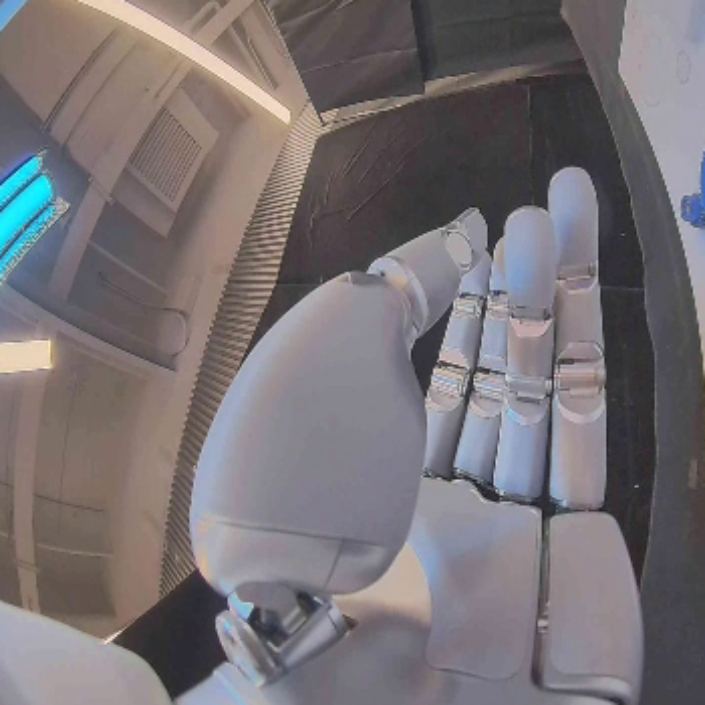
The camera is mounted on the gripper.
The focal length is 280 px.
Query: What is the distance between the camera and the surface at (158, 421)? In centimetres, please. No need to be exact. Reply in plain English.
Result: In this image, the depth of the surface at (158, 421) is roughly 138 centimetres.
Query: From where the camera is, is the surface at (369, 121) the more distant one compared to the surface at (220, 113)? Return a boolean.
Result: False
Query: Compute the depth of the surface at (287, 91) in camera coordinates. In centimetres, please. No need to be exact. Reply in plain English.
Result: The estimated depth of the surface at (287, 91) from the camera is 200 centimetres.
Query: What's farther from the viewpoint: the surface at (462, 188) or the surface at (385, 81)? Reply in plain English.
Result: For the surface at (462, 188) versus the surface at (385, 81), the deeper object is the surface at (385, 81).
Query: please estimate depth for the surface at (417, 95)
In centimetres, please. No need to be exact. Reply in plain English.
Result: From where the picture was taken, the surface at (417, 95) is about 102 centimetres away.
